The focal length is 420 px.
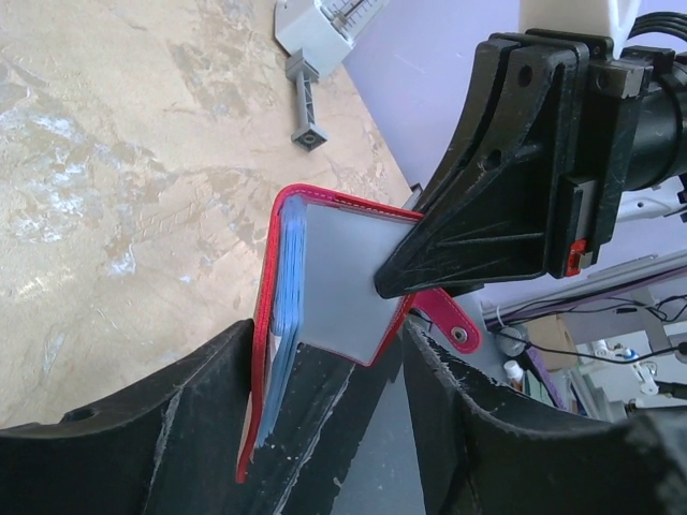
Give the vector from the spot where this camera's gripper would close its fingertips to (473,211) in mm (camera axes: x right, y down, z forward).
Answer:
(63, -46, 38)

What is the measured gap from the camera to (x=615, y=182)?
167 millimetres

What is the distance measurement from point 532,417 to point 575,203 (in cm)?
13.0

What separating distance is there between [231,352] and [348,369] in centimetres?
32.6

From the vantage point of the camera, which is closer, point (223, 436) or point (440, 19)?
point (223, 436)

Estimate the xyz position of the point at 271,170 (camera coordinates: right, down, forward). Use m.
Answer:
(-0.085, -0.097, 0.448)

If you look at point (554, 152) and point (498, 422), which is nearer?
point (498, 422)

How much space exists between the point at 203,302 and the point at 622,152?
28.1 centimetres

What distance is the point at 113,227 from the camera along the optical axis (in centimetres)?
28.3

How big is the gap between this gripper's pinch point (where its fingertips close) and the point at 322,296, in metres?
0.051

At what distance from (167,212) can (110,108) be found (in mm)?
88

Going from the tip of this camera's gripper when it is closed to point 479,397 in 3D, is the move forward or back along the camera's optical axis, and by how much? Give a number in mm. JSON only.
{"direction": "back", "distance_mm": 67}

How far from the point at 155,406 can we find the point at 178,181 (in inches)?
11.80

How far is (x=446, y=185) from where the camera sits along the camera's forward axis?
0.194 meters

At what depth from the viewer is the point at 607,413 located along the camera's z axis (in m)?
1.342

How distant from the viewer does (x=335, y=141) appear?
0.593m

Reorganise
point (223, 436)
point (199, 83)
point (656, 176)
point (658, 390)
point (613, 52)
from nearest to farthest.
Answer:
point (223, 436)
point (613, 52)
point (656, 176)
point (199, 83)
point (658, 390)

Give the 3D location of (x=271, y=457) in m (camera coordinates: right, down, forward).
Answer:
(-0.060, 0.150, 0.317)

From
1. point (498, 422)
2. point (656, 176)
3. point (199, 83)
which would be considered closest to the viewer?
point (498, 422)

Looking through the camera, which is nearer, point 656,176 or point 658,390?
point 656,176

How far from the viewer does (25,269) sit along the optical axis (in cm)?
23.2

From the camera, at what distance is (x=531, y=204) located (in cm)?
18.7

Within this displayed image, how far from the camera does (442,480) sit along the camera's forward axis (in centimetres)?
8.8

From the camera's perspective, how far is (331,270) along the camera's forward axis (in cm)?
19.4

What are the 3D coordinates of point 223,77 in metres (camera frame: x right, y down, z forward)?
(-0.133, -0.192, 0.436)

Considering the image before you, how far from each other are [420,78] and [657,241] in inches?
18.79

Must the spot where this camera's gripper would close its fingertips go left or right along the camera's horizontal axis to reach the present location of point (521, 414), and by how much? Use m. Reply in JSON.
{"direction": "right", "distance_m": 0.037}
